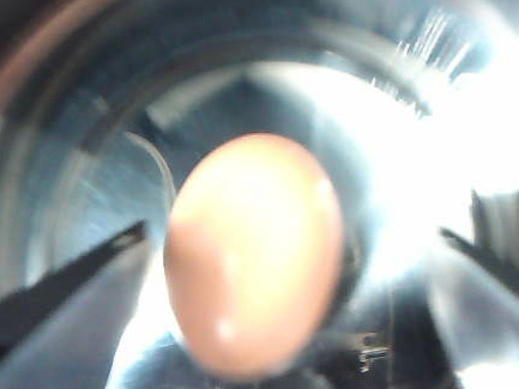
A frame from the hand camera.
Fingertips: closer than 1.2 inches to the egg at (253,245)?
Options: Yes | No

Yes

